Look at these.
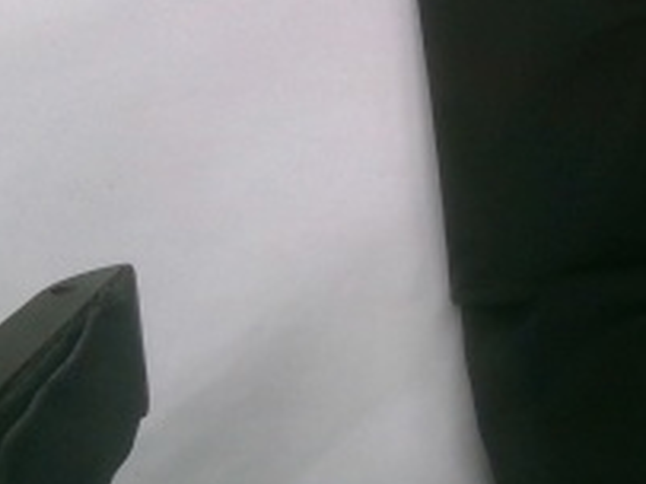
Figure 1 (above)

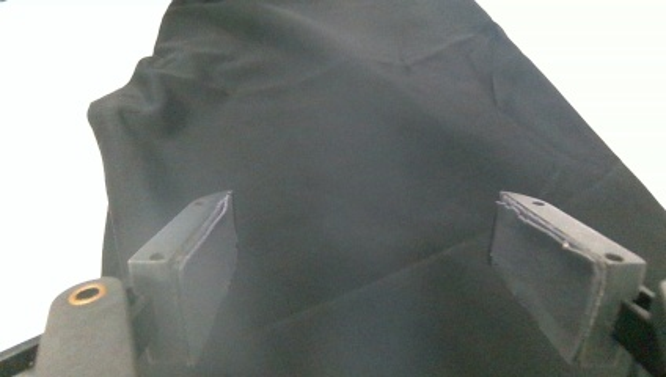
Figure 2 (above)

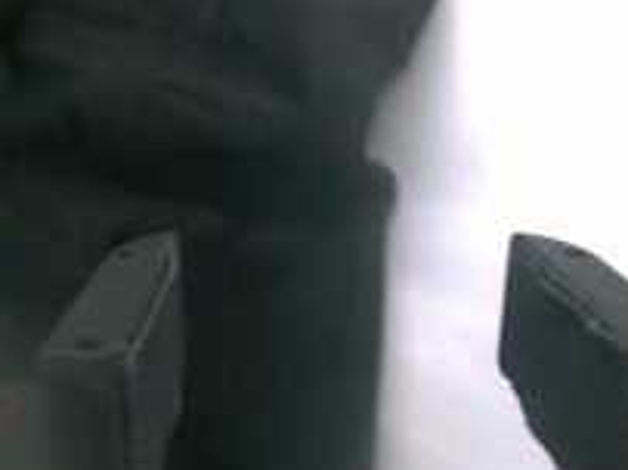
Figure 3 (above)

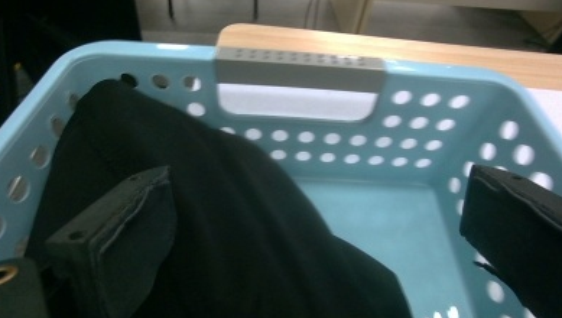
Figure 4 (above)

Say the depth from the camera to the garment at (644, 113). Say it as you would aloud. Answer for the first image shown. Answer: eighteen centimetres
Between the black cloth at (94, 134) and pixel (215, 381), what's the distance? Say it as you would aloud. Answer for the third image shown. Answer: nine centimetres
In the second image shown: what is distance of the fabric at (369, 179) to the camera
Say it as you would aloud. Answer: seventeen centimetres
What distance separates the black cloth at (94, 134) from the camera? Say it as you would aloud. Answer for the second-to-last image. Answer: twenty-one centimetres
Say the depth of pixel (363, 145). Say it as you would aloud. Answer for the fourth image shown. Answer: eighteen centimetres
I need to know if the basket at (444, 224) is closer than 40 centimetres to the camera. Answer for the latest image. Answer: yes
